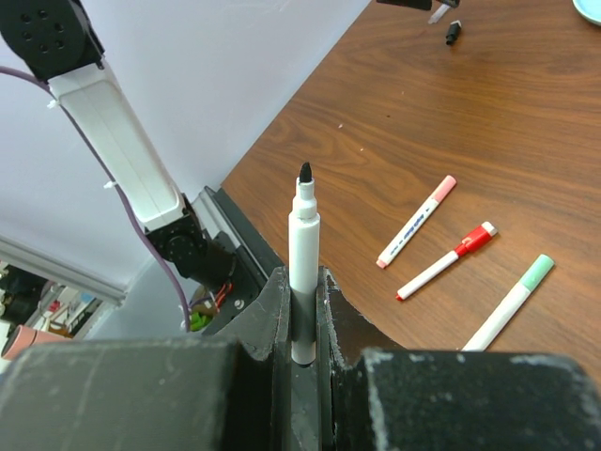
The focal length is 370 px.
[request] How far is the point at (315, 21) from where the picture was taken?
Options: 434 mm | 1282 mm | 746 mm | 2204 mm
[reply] 746 mm
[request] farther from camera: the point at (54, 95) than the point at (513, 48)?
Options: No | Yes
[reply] No
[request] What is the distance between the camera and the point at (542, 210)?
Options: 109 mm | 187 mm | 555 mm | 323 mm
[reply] 323 mm
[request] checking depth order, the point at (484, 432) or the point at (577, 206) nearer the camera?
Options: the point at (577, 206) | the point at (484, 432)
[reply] the point at (484, 432)
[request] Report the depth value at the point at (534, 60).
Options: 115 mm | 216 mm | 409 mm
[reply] 409 mm
